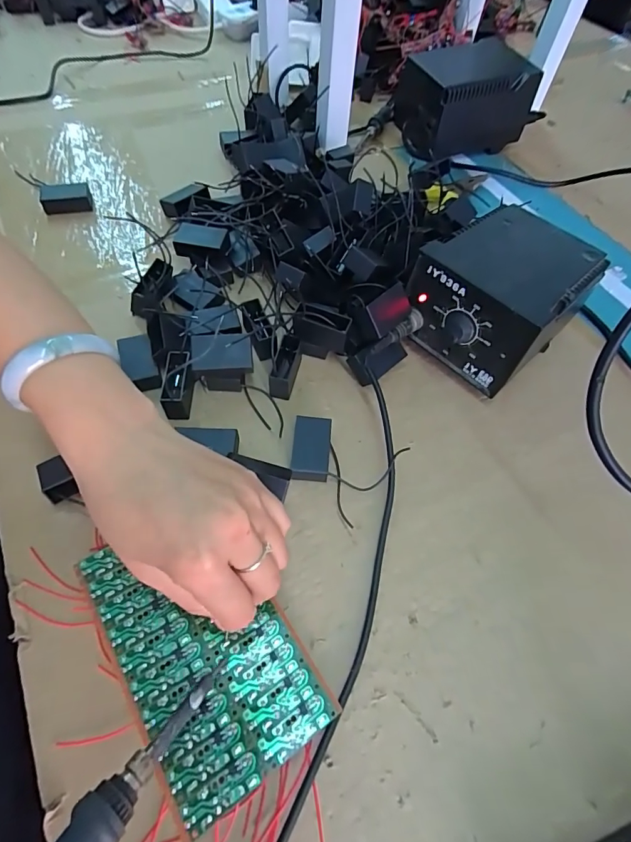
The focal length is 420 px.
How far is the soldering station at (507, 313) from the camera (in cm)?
37.1
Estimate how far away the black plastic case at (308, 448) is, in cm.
32.6
